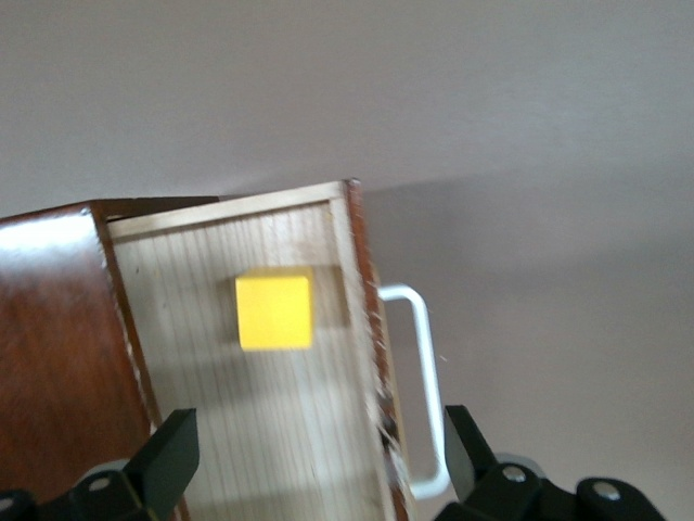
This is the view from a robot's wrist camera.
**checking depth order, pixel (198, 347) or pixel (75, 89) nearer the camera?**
Pixel (198, 347).

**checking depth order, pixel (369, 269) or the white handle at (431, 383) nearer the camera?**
Pixel (369, 269).

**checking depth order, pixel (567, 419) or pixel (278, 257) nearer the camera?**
Pixel (278, 257).

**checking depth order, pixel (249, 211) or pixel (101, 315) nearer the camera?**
Pixel (101, 315).

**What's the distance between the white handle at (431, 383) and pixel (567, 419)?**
Approx. 15.6 centimeters.

